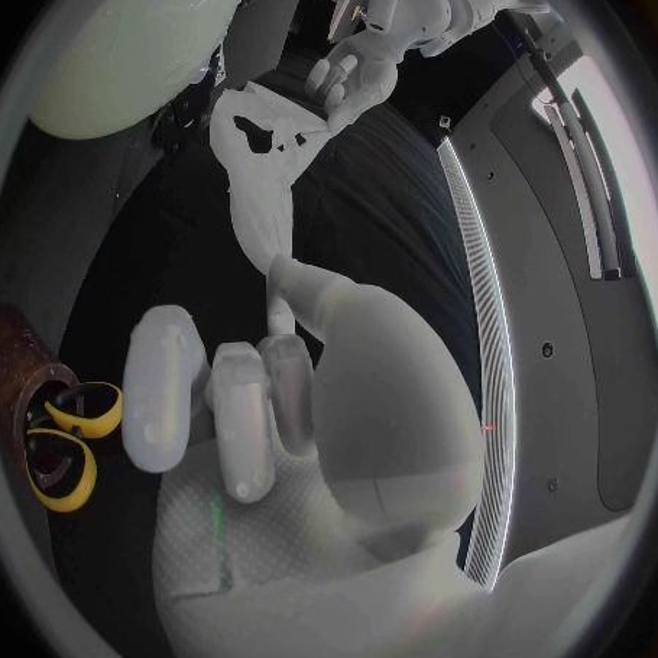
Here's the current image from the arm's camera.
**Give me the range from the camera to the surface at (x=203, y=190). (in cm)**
It's about 48.1 cm away.

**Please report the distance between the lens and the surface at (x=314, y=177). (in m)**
Close to 0.758 m.

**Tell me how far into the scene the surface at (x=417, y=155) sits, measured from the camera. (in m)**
Around 1.384 m.

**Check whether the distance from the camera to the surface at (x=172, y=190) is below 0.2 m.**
No.

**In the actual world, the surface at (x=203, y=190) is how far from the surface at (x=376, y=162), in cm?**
Around 99.2 cm, point to point.

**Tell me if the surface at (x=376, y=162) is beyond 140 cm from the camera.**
No.

